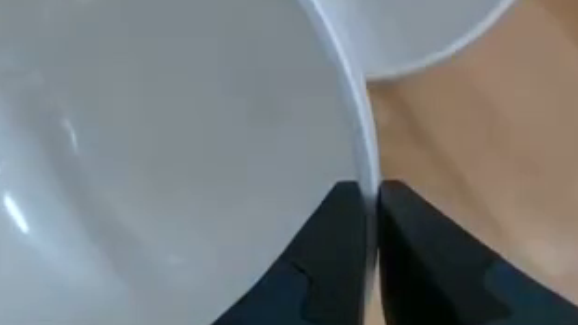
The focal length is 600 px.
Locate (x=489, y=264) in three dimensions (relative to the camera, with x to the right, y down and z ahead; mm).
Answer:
(25, 12, 74)

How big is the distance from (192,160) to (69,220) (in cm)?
3.9

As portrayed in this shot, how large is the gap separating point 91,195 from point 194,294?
37 millimetres

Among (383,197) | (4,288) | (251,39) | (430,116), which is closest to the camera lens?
(383,197)

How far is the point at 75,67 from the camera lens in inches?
5.82

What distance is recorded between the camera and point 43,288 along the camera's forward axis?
15.7 centimetres

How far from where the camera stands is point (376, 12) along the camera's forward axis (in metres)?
0.25

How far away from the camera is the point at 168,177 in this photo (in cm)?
15.0

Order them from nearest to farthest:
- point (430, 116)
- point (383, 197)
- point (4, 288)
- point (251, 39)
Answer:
point (383, 197)
point (251, 39)
point (4, 288)
point (430, 116)

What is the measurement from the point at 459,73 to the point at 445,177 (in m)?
0.05

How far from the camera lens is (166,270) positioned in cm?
15.4

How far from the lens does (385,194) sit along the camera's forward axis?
0.330 ft

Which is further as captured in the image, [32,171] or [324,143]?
[32,171]

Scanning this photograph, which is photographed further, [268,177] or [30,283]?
[30,283]

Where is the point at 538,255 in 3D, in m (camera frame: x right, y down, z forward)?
(0.116, 0.043, 0.281)

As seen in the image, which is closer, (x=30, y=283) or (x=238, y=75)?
(x=238, y=75)

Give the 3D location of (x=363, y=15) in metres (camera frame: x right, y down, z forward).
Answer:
(0.032, -0.063, 0.255)

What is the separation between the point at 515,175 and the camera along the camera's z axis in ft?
0.92

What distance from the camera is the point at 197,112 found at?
0.460ft

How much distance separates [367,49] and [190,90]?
129 millimetres

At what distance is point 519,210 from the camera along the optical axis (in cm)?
28.2

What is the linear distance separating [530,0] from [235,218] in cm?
19.8

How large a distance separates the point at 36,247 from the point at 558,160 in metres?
0.22
